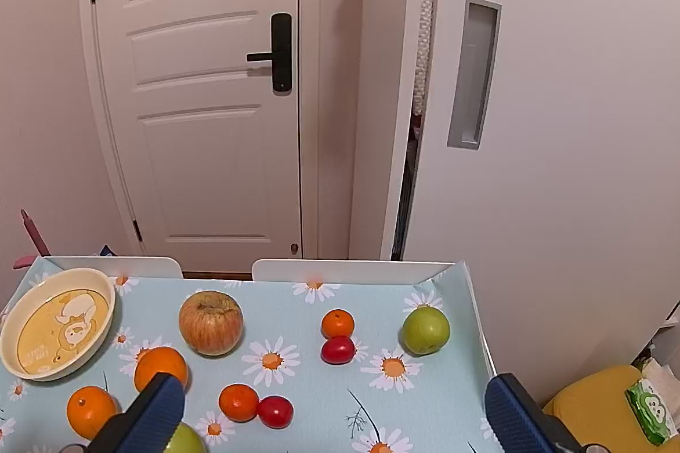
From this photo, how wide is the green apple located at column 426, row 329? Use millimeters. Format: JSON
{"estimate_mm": 55}
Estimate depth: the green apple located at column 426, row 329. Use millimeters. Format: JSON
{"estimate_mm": 363}
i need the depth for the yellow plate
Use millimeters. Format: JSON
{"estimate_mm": 394}
